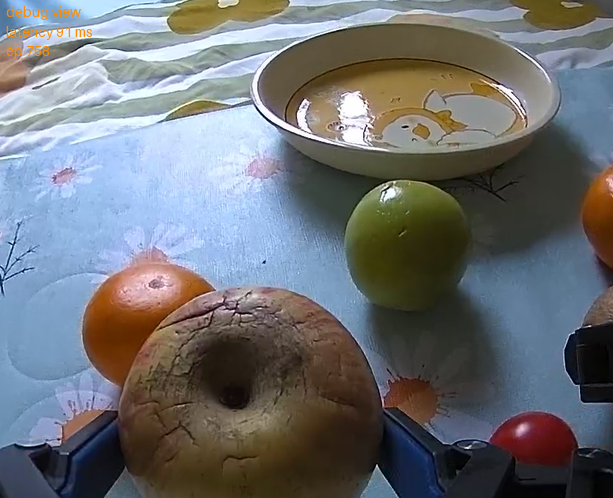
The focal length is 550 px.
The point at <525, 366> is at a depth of 21.1 centimeters.
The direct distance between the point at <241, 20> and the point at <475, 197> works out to 89.0 centimeters.
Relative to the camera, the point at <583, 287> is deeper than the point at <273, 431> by 12.4 centimeters.
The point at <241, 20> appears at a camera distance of 103.8 centimeters.
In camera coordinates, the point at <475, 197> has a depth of 29.3 centimeters.
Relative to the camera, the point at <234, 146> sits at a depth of 35.5 centimeters.
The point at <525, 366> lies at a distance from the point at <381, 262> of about 7.5 centimeters.
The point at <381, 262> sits 21.4 centimeters from the camera.
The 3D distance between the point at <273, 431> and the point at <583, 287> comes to 18.8 centimeters.
